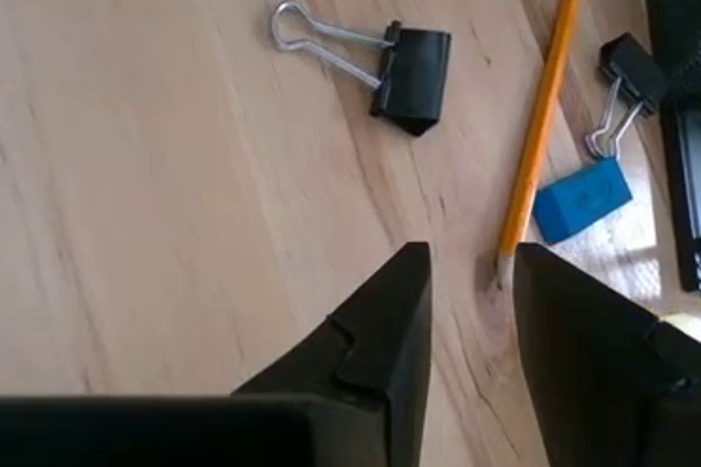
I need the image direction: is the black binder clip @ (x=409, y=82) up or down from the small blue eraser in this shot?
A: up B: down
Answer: A: up
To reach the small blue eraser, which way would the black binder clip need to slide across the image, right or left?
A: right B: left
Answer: A: right
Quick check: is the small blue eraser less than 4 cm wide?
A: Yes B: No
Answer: A: Yes
